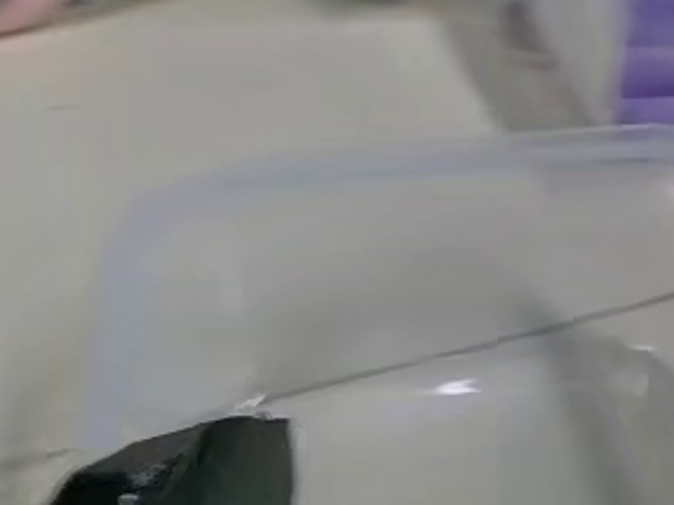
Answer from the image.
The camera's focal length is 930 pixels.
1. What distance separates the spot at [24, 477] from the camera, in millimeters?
213 millimeters
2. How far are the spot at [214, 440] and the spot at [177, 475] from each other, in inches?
0.3 inches
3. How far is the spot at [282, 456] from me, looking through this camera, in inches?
4.1 inches
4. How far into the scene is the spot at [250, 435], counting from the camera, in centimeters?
9.1 centimeters
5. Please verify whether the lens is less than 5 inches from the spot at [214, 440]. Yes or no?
Yes
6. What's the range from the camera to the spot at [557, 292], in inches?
9.8 inches
